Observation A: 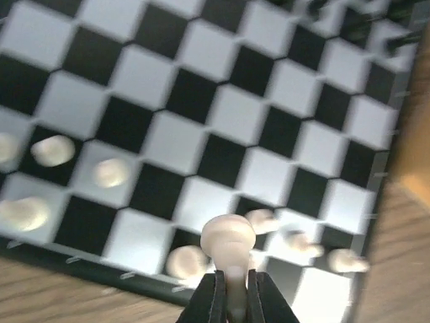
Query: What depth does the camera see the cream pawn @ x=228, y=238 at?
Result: The cream pawn @ x=228, y=238 sits about 10.0 cm away.
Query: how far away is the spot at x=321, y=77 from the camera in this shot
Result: Around 23.1 cm.
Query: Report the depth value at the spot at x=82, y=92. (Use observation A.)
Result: 20.0 cm or so.
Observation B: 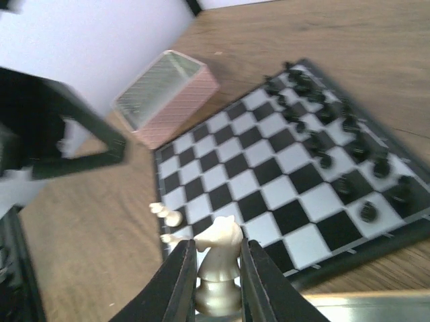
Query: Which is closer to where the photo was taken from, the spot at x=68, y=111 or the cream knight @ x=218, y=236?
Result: The cream knight @ x=218, y=236, by the look of it.
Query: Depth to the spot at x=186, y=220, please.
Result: Maybe 32.3 cm.
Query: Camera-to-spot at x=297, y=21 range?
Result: It's about 47.6 cm away.
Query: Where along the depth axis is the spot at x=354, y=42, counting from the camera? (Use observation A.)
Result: Around 23.8 cm.
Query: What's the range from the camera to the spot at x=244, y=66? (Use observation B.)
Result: It's 47.9 cm away.
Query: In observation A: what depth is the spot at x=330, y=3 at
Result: Approximately 23.6 cm.
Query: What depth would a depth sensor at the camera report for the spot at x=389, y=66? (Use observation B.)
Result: It's about 32.2 cm away.
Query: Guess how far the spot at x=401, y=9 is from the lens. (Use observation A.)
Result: Maybe 24.4 cm.
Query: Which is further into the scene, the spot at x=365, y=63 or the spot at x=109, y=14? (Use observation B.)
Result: The spot at x=109, y=14 is further.
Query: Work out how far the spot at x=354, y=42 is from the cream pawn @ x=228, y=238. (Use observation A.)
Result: ~20.2 cm
